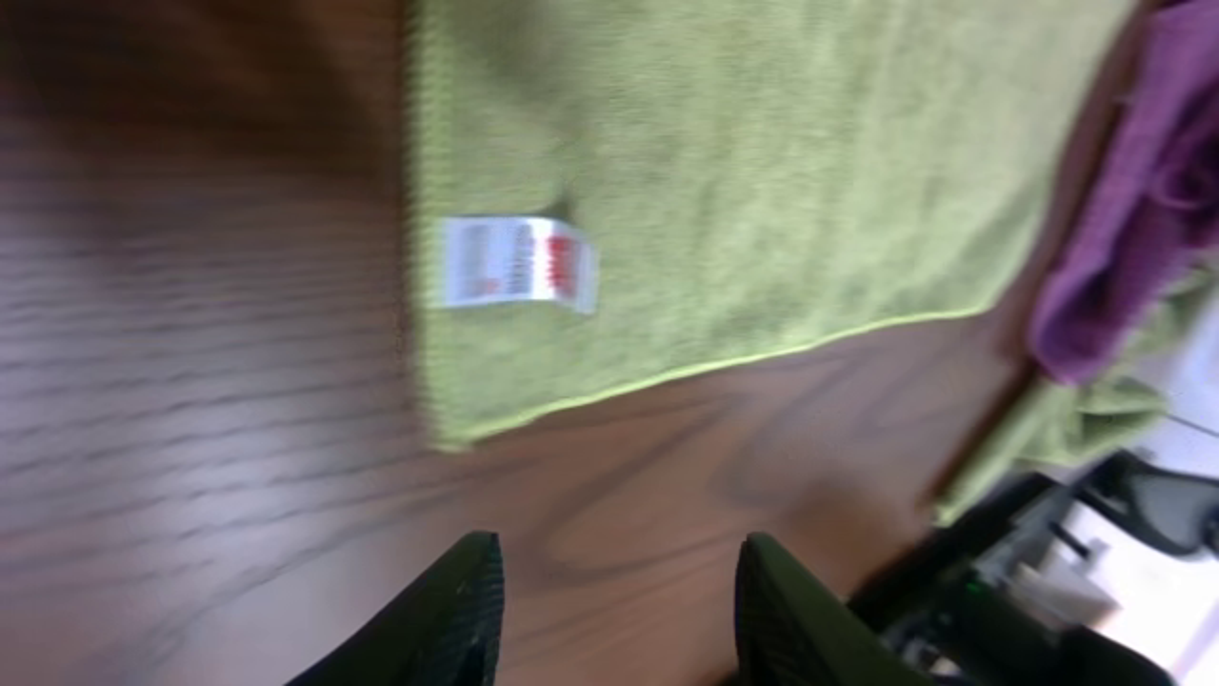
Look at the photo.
Query: For a 4.9cm opening, is the white tag narrow enough?
Result: yes
Query: Could you work out the distance between the cloth located at (x=793, y=149) and the white tag located at (x=519, y=258)? Answer in cm. Answer in a sentence.
Result: The distance separating the cloth located at (x=793, y=149) and the white tag located at (x=519, y=258) is roughly 9.9cm.
Query: closest to cam between the white tag and the cloth located at (x=793, y=149)? Answer in a sentence.
Result: The nearer to the camera, of the white tag and the cloth located at (x=793, y=149), is the white tag.
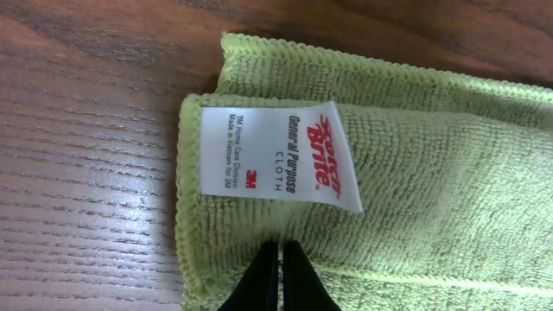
Query: Could you work out the distance between the cloth located at (x=444, y=249) and the white tag located at (x=275, y=155)? Answer in cm. Answer in a sentence.
Result: The distance separating the cloth located at (x=444, y=249) and the white tag located at (x=275, y=155) is roughly 7.1cm.
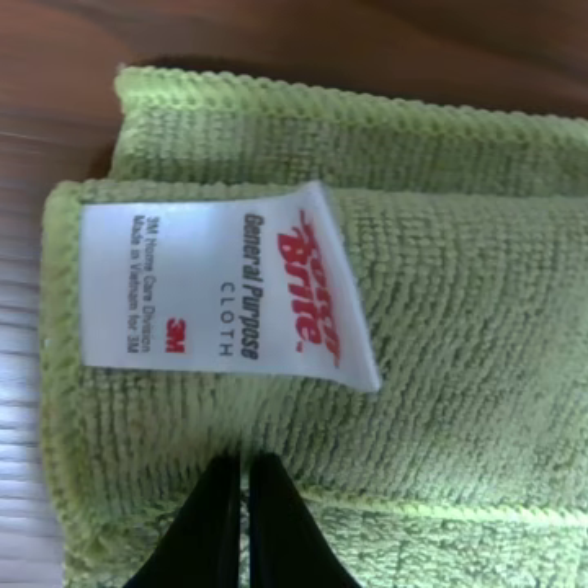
Query: Could you work out the distance between the white tag located at (x=219, y=293) and the cloth located at (x=541, y=464)? Answer in cm. Answer in a sentence.
Result: The distance separating the white tag located at (x=219, y=293) and the cloth located at (x=541, y=464) is roughly 6.7cm.
